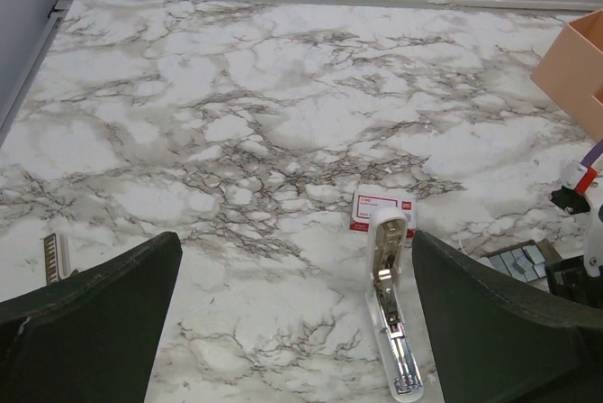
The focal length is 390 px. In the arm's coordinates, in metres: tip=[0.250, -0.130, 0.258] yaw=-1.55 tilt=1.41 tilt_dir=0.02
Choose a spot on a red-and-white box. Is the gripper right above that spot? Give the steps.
Red-and-white box: pixel (367, 202)
Going straight down, the gripper lands at: (291, 349)
Offset right in the image ≈ 0.078 m
Offset up in the image ≈ 0.145 m
Image right, in the arm's axes = (cos(yaw), sin(yaw)) = (cos(-1.55), sin(-1.55)) = (0.021, -1.000)
Image up, in the arm's axes = (-sin(yaw), cos(yaw)) = (1.000, 0.021)
Move = offset right × image right + offset up × image up = 0.078 × (0.021, -1.000) + 0.145 × (1.000, 0.021) = (0.147, -0.075) m
Goal = tip + move = (0.250, -0.130) + (0.147, -0.075) = (0.397, -0.205) m
Length of the move = √(0.147² + (-0.075)²) = 0.165 m
Lined up (within 0.02 m)? 0.165 ≥ 0.02, so no
